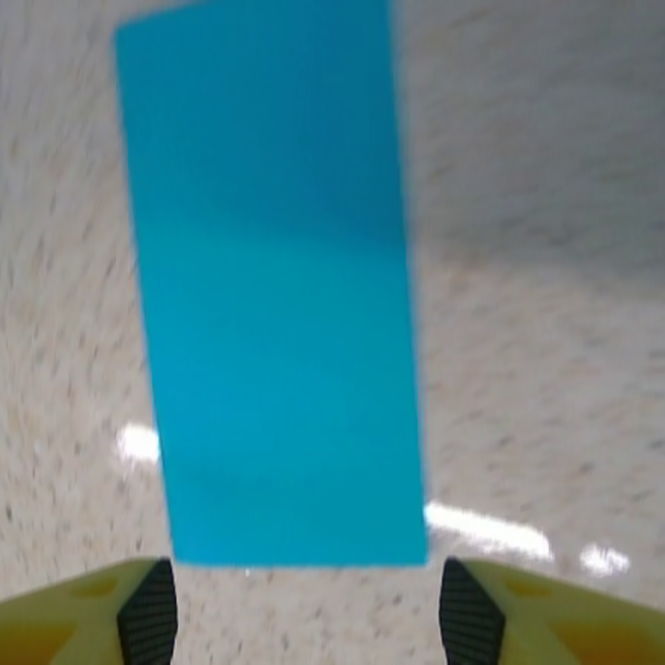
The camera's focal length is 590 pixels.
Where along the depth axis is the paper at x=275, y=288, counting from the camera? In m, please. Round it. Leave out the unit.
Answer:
0.20
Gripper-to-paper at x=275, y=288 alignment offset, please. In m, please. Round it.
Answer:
left by 0.01, up by 0.01
